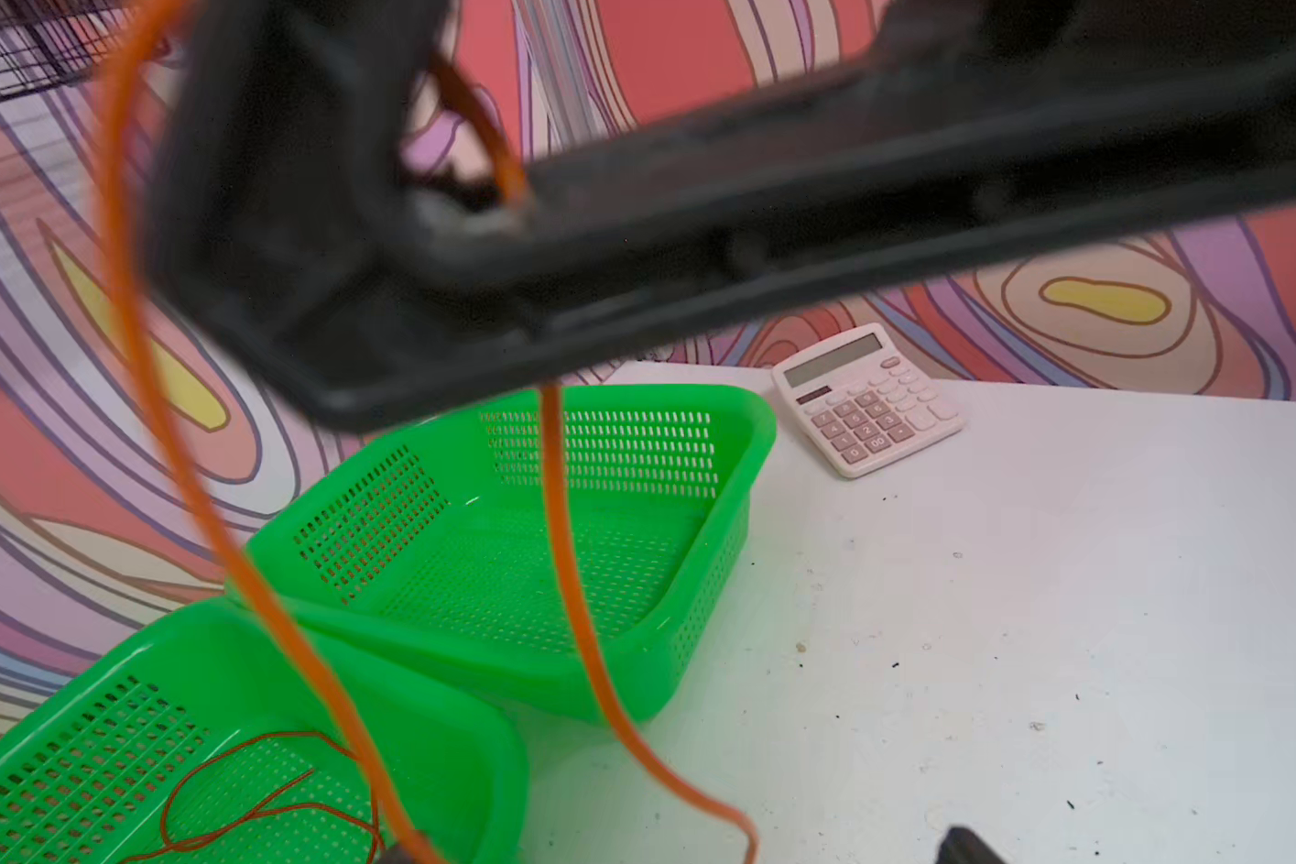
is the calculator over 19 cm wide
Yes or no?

no

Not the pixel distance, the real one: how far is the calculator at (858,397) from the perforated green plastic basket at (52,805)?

Just about 64.4 cm.

